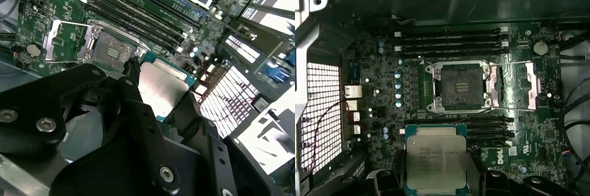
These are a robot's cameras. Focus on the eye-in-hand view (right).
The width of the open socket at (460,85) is 7.1cm.
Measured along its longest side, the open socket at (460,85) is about 13.7cm.
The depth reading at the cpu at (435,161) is 15.1cm.
